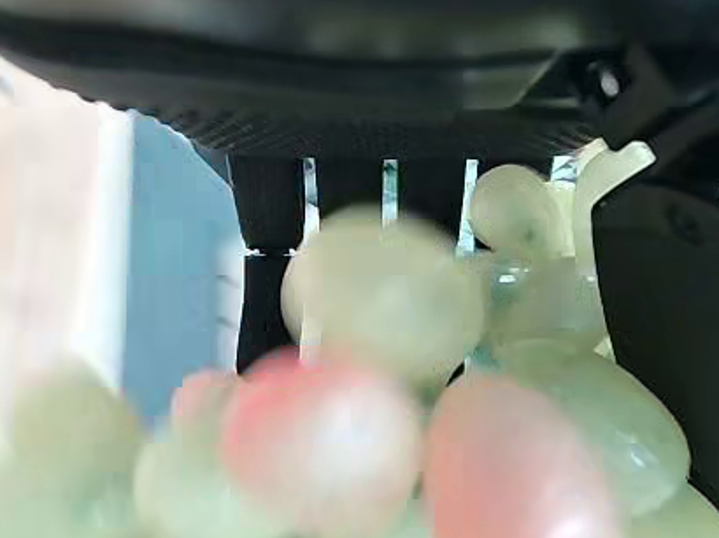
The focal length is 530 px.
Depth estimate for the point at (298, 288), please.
7.3 cm.
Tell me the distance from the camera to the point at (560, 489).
5.7 cm.
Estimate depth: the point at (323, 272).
7.1 cm.
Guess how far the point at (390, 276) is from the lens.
6.9 cm.
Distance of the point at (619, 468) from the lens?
6.3 cm.
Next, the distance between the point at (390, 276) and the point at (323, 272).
0.9 cm.
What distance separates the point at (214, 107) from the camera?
6.3 cm.
